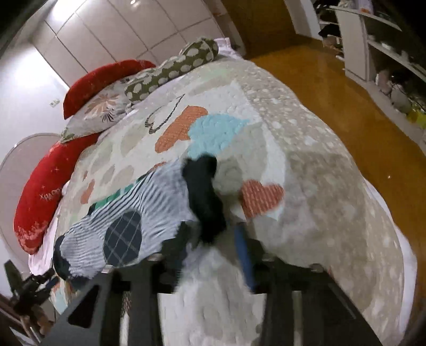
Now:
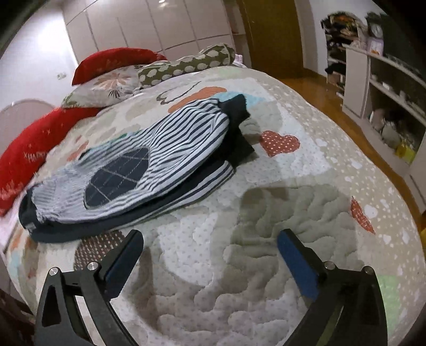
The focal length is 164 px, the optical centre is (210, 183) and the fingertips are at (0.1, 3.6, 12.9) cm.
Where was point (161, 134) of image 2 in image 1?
[146, 203]
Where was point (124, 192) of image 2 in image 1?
[132, 259]
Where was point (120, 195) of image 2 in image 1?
[130, 262]
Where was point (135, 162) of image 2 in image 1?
[133, 228]
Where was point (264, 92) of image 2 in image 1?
[249, 107]
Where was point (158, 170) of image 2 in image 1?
[149, 245]
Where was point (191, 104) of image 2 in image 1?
[162, 172]
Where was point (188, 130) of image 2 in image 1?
[165, 208]
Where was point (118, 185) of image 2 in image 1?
[126, 251]
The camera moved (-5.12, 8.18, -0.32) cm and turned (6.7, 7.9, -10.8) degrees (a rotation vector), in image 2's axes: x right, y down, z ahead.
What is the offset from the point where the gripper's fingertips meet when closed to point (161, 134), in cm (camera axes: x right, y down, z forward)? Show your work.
Same point in image 1: (146, 203)
Lens distortion: small
Corrected for the turn = (146, 203) rotated by (-6.7, -7.9, 10.8) degrees = (112, 209)
Shift in y = 209 - 134 = 75 px
Pixels from centre = 209 - 183 = 26 px
Depth = (focal length × move down - pixels from centre × move ahead) / shift = (164 × 8.18 - 26 × (-0.32)) / 75 = (1341.52 - (-8.32)) / 75 = 1349.84 / 75 = 18.0 cm
Right of the camera ≈ -5.7 cm
Down from the camera ≈ -5.8 cm
Offset = (right, down, depth) - fingertips = (-5.7, -5.8, 18.0) - (0.1, 3.6, 12.9) = (-5.8, -9.4, 5.1) cm
Would the fingertips close on that exact spot? no
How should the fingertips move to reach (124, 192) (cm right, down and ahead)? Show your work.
Same point in image 1: (132, 259)
Lens distortion: too large to triangulate
Depth by eye ≈ 14.7 cm
Right of the camera ≈ -8.6 cm
Down from the camera ≈ 0.8 cm
Offset = (right, down, depth) - fingertips = (-8.6, 0.8, 14.7) - (0.1, 3.6, 12.9) = (-8.7, -2.8, 1.8) cm
Would the fingertips close on that exact spot? no
